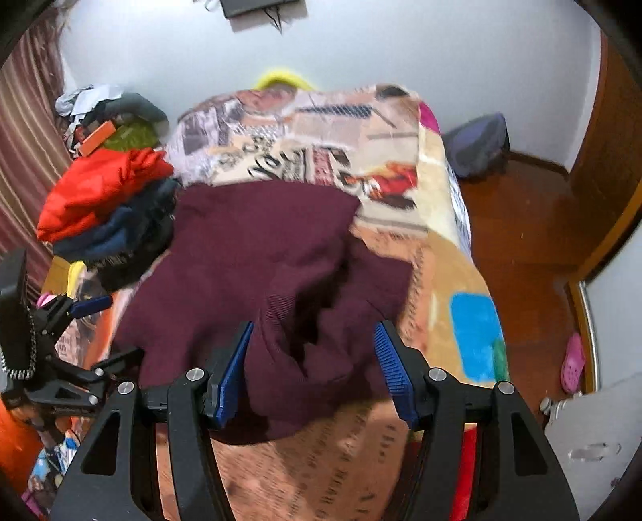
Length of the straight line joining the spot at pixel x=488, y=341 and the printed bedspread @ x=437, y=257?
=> about 4.7 inches
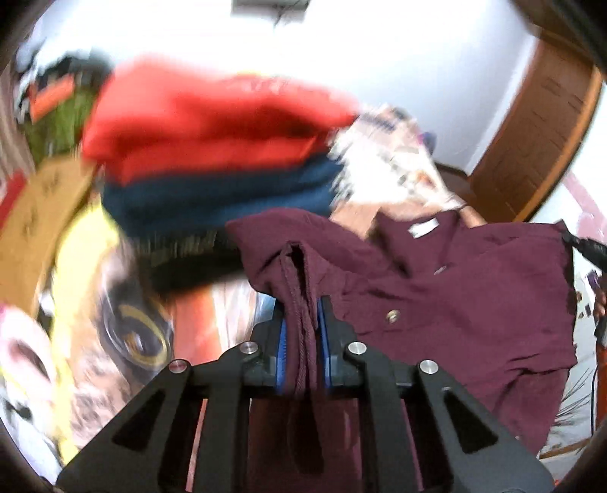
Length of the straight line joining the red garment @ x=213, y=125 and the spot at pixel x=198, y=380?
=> about 5.8 inches
